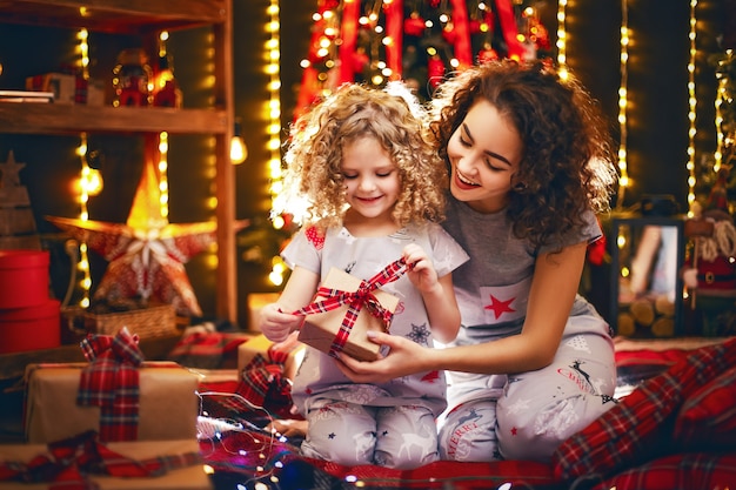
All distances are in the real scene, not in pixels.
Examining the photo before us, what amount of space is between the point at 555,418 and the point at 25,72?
247 centimetres

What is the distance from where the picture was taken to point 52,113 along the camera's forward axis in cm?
278

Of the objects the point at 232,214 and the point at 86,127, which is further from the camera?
the point at 232,214

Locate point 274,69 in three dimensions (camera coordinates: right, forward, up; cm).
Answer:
(-44, 412, 82)

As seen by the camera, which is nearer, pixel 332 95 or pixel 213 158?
pixel 332 95

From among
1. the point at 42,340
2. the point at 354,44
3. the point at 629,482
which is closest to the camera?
the point at 629,482

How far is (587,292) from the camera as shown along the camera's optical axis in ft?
13.0

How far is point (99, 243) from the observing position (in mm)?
3275

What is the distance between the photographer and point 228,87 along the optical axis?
11.2 feet

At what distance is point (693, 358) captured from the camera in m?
1.75

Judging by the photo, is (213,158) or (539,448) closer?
(539,448)

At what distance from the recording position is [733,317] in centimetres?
355

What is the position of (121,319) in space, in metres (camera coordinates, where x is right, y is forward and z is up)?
(-0.86, 3.06, -0.26)

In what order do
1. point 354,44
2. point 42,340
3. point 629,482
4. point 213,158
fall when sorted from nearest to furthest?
1. point 629,482
2. point 42,340
3. point 354,44
4. point 213,158

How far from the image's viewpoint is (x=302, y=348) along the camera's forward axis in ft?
7.70

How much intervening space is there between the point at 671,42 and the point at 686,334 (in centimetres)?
150

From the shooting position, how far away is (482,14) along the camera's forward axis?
130 inches

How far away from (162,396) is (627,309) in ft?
8.26

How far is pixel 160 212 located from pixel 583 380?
6.59 ft

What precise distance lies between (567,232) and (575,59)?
261 cm

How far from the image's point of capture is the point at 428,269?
1.79 meters

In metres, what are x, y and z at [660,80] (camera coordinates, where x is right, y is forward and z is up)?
(1.44, 4.32, 0.81)

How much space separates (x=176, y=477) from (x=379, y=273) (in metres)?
0.66
